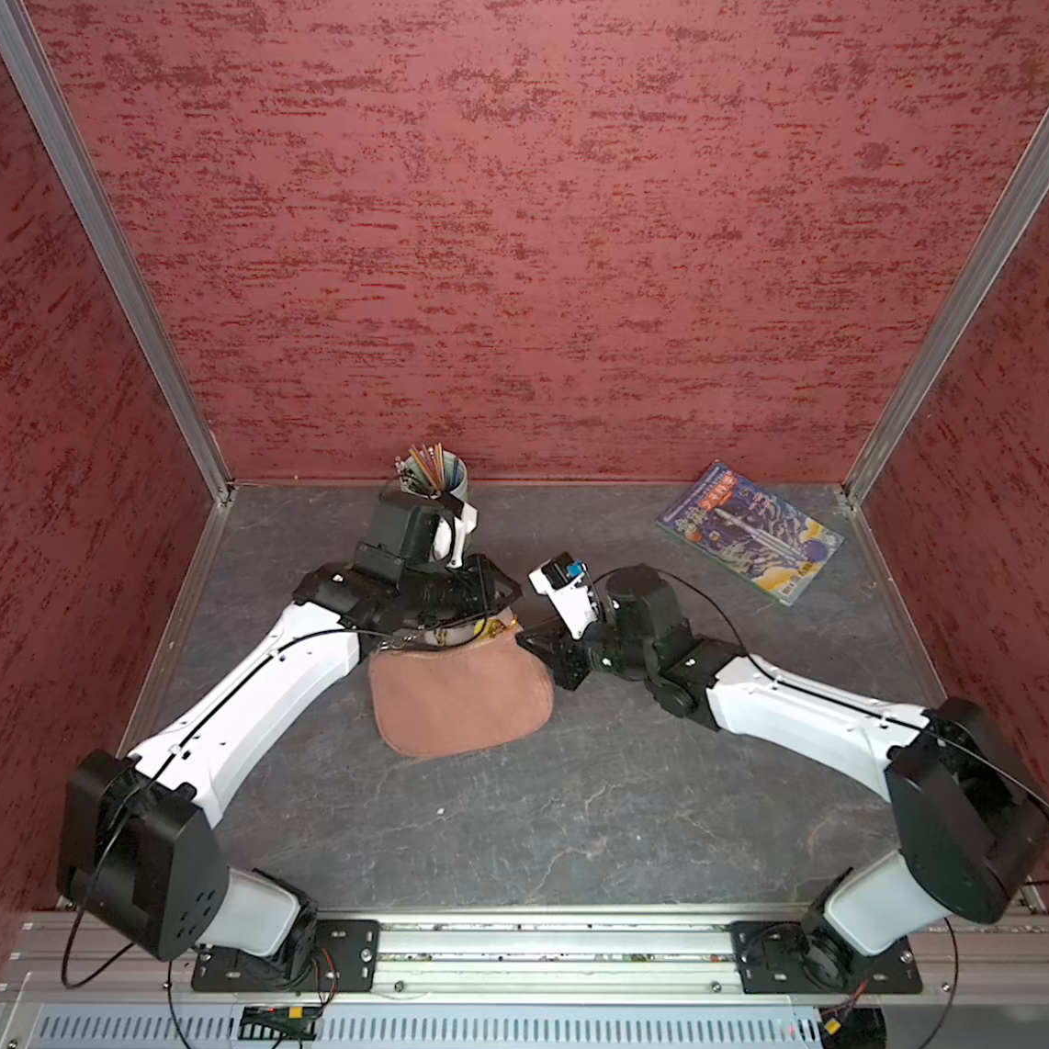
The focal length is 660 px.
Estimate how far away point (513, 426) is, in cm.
117.4
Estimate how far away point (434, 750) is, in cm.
89.2
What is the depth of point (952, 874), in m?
0.46
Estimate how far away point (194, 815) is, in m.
0.41
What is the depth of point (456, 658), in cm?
87.1
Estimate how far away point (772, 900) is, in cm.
80.4
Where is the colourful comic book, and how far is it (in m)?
(720, 513), 1.186 m
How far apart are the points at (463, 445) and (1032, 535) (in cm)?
84.8
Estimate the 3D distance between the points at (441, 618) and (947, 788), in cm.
45.2
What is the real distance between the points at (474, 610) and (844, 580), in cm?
71.6
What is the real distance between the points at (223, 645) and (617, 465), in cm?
74.6
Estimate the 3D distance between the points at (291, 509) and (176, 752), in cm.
80.5
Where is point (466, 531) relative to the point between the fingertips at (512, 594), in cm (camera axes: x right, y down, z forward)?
-5.2, -7.5, -4.6
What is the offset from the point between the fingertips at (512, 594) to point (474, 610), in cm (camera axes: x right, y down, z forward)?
-4.0, 0.9, -9.8
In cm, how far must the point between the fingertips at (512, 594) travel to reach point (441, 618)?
12.8
